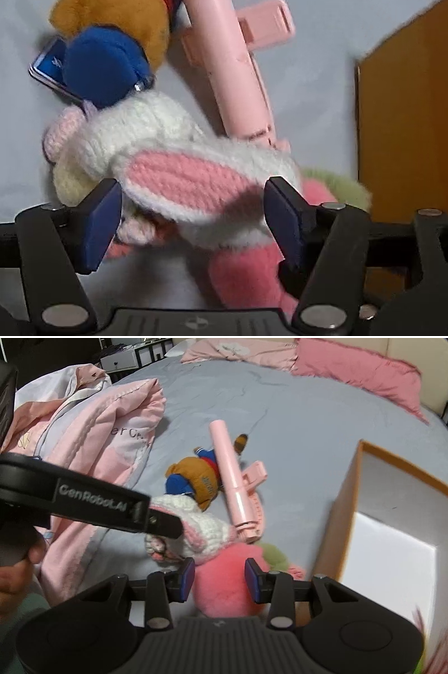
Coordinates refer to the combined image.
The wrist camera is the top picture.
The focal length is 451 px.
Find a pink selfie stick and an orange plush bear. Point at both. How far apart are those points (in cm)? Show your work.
Pink selfie stick: pixel (211, 20), depth ≈ 25.1 cm
Orange plush bear: pixel (117, 20), depth ≈ 21.9 cm
Offset in the image plane ≈ 4.8 cm
Depth offset = 25.1 - 21.9 = 3.2 cm
Distance = √(offset in the image plane² + depth offset²) = √(4.8² + 3.2²) = 5.8 cm
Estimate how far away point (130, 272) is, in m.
0.22
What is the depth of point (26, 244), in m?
0.09
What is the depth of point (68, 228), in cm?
11.2
